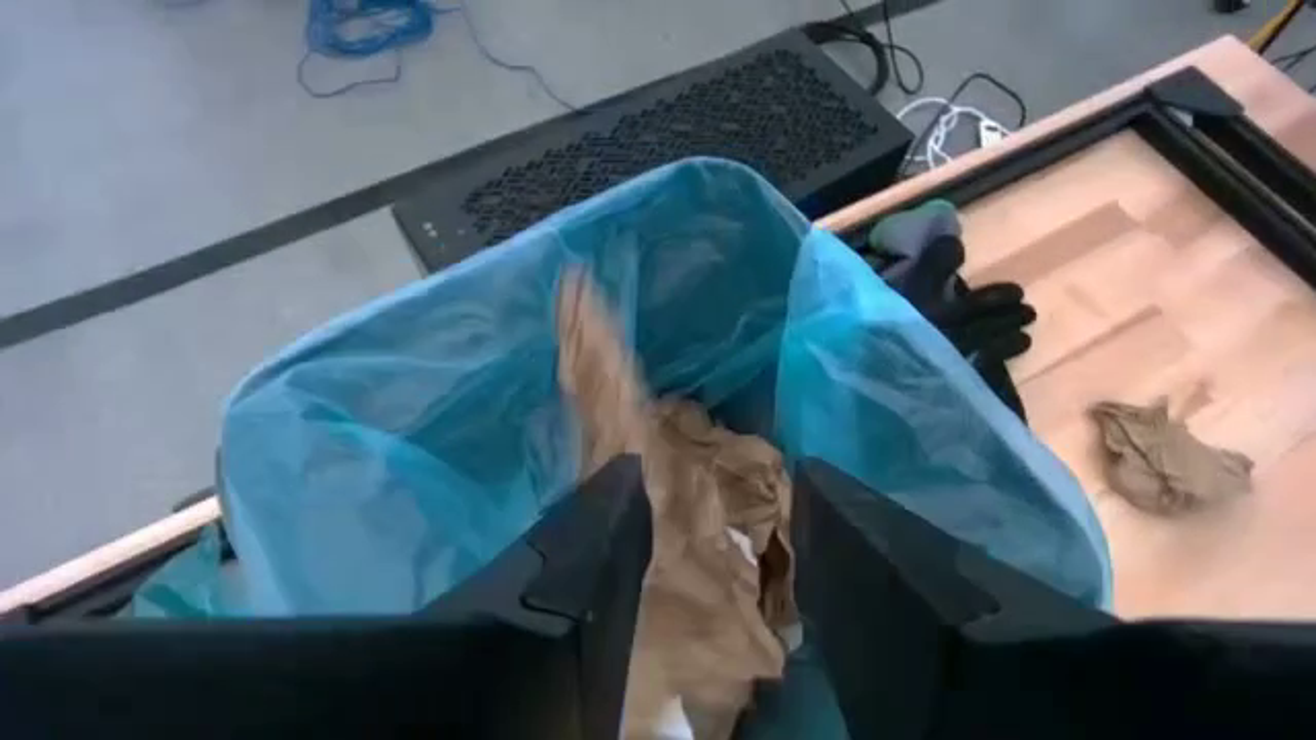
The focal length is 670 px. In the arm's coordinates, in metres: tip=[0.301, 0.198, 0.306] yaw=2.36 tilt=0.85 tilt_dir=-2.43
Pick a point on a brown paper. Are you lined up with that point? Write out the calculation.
Brown paper: at (714, 597)
Going straight down, the gripper lands at: (657, 628)
Error right in the image ~ 0.020 m
Error up in the image ~ 0.010 m
Image right, in the arm's axes = (cos(yaw), sin(yaw)) = (cos(2.36), sin(2.36)) = (-0.710, 0.704)
Image up, in the arm's axes = (-sin(yaw), cos(yaw)) = (-0.704, -0.710)
Move = error right * image right + error up * image up = 0.020 * (-0.710, 0.704) + 0.010 * (-0.704, -0.710) = (-0.021, 0.007) m
Target = tip + move = (0.301, 0.198) + (-0.021, 0.007) = (0.280, 0.205) m
Length of the move = sqrt((-0.021)**2 + 0.007**2) = 0.022 m
Lined up (within 0.02 m)? 0.022 >= 0.02, so no
